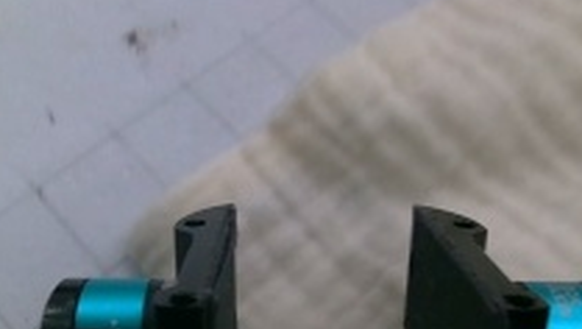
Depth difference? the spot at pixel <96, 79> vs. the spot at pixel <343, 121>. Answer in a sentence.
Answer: Depth difference is 23 mm.
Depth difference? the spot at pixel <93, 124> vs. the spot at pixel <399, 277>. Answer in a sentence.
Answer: Depth difference is 32 mm.
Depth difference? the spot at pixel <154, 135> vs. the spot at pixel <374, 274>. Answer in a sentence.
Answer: Depth difference is 32 mm.
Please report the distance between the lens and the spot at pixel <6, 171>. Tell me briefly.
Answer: 123 mm, roughly.
